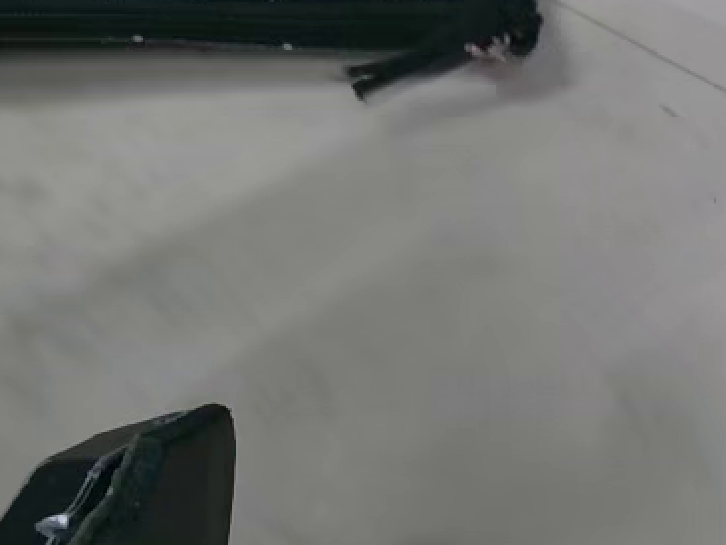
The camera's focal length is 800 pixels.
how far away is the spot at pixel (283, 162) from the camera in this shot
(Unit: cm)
19.6

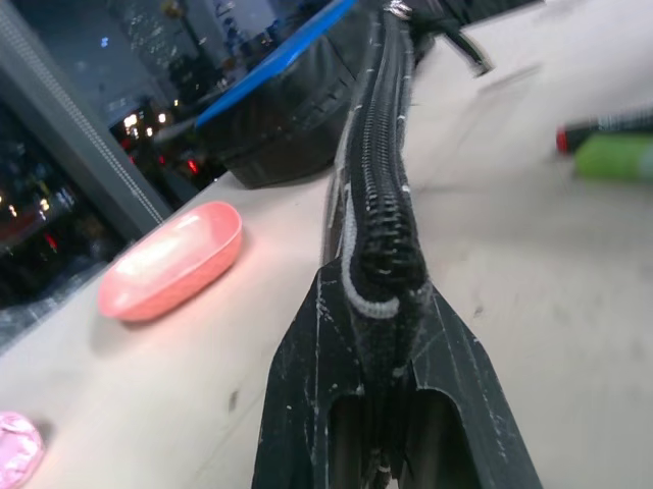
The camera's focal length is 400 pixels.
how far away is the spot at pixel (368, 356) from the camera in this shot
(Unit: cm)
6.1

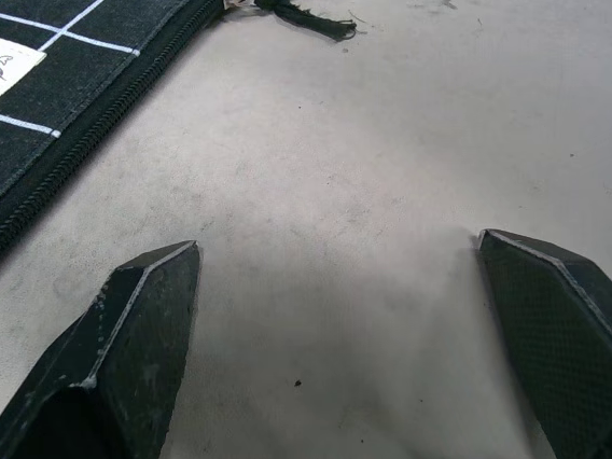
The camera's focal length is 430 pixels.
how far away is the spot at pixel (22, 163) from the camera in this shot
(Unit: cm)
10.8

